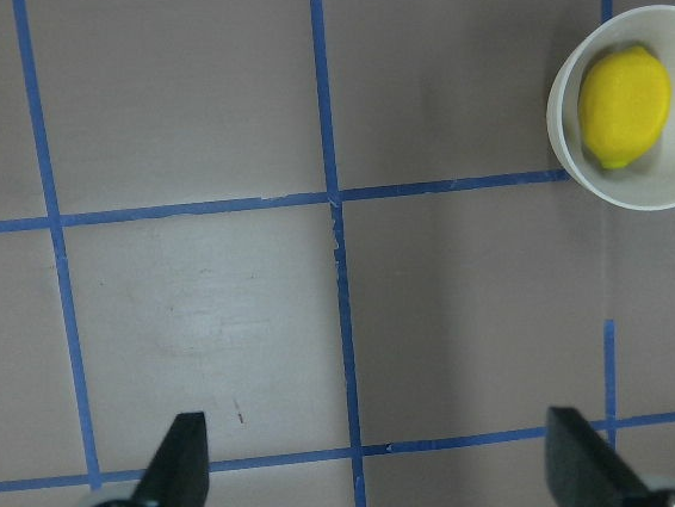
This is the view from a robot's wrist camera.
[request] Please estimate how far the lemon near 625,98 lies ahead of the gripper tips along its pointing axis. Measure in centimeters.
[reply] I'd say 27.5 cm.
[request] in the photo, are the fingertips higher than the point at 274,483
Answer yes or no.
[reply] Yes.
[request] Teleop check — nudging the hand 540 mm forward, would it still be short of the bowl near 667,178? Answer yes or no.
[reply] No
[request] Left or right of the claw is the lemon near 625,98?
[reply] Easy: right.
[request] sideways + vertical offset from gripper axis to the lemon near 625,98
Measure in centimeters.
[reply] Move the gripper 20.9 cm to the right and 12.2 cm up.
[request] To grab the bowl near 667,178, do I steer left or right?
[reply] Right!
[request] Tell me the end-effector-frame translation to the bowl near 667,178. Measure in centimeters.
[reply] Using the gripper's own axes, the move from the fingertips to the bowl near 667,178 is 25.9 cm to the right, 6.1 cm up and 29.9 cm forward.
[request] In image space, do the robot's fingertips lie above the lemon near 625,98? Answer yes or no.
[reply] No.
